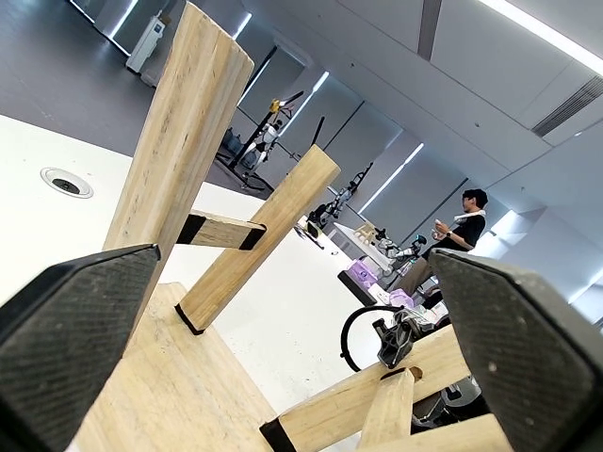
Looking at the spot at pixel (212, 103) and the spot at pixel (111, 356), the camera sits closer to the spot at pixel (111, 356).
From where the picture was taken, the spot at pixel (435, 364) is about 22 centimetres away.
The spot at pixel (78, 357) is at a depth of 6 centimetres.
